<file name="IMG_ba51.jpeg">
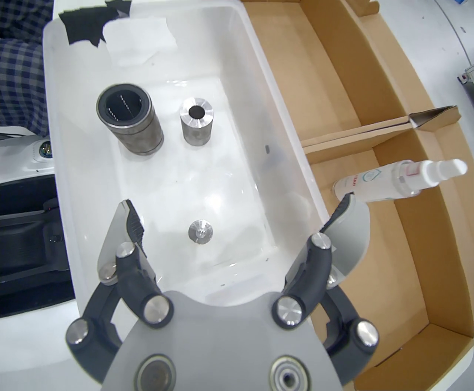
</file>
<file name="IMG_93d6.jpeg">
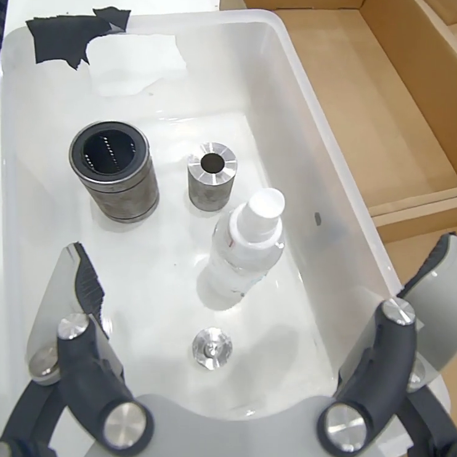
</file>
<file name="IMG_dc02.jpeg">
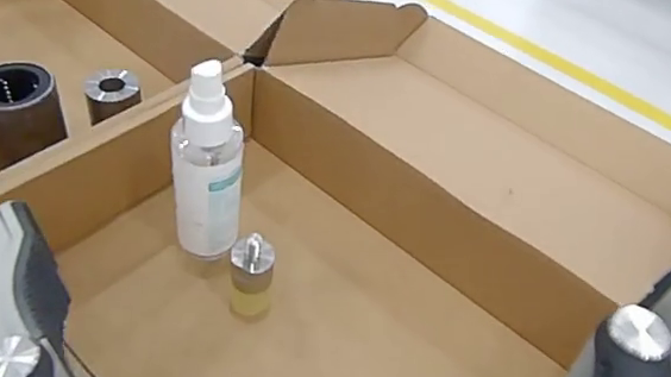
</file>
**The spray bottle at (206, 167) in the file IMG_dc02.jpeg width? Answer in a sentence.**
The real-world width of the spray bottle at (206, 167) in the file IMG_dc02.jpeg is close to 3.9 cm.

